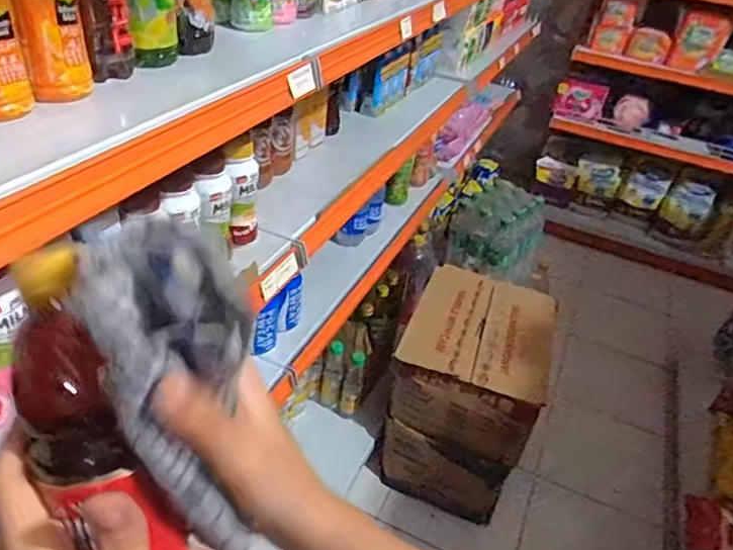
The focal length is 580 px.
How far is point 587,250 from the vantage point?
94.71 inches

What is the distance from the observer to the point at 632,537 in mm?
1334

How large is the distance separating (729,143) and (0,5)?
7.282 feet

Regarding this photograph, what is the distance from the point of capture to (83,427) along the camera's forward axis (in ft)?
0.75

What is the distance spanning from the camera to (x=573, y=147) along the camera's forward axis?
2356 millimetres

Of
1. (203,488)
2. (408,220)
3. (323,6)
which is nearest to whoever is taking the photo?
(203,488)

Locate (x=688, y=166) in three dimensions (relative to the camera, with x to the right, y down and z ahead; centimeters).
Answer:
(115.6, -39.1, 215.8)

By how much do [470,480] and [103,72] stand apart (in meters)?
1.07

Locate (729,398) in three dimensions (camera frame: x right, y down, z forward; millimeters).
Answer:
(938, 322, 1546)

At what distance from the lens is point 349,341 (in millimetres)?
1320

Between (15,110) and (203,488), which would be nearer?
(203,488)

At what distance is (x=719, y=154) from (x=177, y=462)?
229.3cm

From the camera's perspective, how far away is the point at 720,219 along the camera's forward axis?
220.8 cm

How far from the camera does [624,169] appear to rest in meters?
2.30

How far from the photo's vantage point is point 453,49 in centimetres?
145.9

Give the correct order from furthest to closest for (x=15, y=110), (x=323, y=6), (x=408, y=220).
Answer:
(x=408, y=220)
(x=323, y=6)
(x=15, y=110)

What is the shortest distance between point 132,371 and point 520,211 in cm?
146.2

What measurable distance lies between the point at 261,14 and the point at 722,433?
1362 millimetres

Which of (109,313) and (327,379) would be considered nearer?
(109,313)

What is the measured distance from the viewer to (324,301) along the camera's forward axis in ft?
3.90

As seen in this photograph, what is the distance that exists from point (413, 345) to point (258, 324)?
0.39 metres

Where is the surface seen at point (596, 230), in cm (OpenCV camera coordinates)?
(91.3, -17.8, 236.4)

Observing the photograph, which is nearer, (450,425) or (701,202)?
(450,425)
